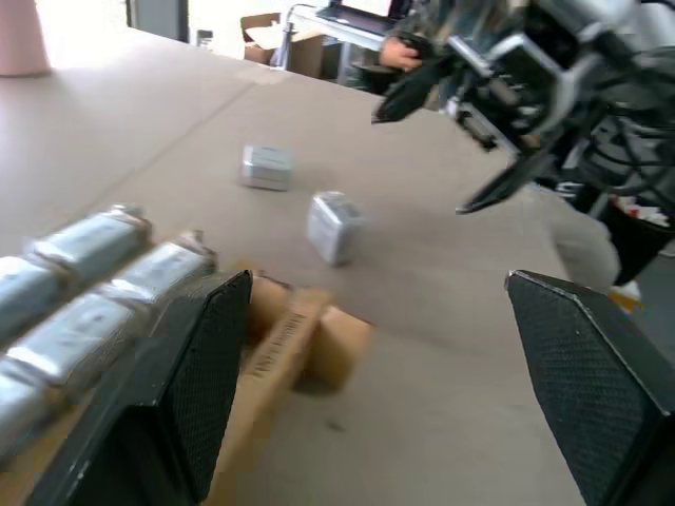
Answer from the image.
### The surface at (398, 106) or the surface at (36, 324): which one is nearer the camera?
surface at (36, 324)

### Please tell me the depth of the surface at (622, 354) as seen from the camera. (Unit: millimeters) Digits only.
63

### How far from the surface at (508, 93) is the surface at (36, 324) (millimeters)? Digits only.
278

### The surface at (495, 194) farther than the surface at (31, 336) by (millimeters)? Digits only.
105

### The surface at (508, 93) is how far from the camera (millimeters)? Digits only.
257

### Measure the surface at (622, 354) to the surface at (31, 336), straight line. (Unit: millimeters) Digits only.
182

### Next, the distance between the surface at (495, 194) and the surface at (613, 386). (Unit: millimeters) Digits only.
209

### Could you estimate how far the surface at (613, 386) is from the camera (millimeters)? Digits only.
64

